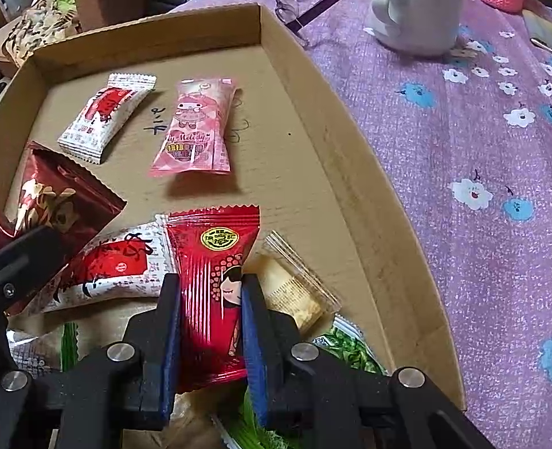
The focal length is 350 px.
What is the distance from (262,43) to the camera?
0.266 meters

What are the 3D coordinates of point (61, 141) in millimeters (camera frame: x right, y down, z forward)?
(-135, -52, 189)

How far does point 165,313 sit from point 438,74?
0.261 metres

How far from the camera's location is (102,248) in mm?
141

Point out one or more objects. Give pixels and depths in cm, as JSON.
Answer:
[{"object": "pink cartoon packet", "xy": [195, 129], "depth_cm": 17.6}, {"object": "white-and-red candy packet", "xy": [106, 124], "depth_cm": 19.1}]

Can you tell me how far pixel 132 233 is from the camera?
5.75 inches

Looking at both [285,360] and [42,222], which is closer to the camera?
[285,360]

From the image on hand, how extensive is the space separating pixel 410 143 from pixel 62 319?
21.0cm

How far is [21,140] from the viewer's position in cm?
20.0

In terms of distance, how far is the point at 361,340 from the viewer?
0.126 m

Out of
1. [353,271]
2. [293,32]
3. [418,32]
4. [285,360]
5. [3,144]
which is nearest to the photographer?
[285,360]

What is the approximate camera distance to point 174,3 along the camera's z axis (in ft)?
3.406

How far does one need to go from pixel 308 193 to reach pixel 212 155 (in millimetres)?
52

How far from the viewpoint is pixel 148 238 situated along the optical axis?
0.145m

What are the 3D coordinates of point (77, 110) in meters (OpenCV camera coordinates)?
(-0.145, -0.084, 0.221)

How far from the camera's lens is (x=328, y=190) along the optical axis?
0.180 m

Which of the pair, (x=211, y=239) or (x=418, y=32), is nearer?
(x=211, y=239)

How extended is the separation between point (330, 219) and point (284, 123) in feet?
0.246
